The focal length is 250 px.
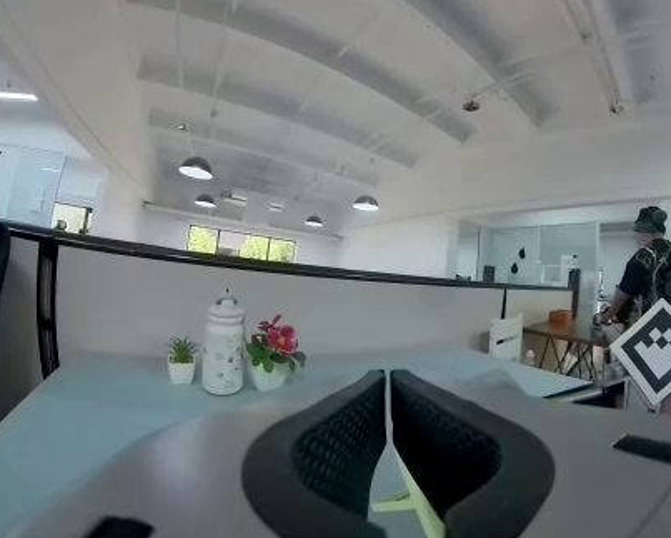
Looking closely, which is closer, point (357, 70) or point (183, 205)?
point (357, 70)

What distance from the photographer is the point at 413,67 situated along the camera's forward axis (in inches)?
102.23

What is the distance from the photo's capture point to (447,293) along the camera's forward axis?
98.3cm

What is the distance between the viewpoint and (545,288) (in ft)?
4.99

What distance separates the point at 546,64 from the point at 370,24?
7.012ft

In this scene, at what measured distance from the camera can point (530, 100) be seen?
2366mm

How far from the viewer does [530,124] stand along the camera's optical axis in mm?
2567

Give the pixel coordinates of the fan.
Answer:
(428, 528)

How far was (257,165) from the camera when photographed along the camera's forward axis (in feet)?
18.16

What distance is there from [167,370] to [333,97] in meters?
4.23

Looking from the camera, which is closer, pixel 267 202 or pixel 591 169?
pixel 591 169

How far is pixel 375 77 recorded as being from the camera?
292.9 cm

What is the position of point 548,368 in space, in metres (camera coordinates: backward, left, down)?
(-1.281, -1.408, 0.723)

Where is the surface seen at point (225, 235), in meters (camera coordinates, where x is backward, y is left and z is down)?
(-5.406, 2.422, -0.701)

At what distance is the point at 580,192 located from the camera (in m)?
2.35

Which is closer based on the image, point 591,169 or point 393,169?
point 591,169

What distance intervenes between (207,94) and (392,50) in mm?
2860

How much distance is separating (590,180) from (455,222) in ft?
8.20
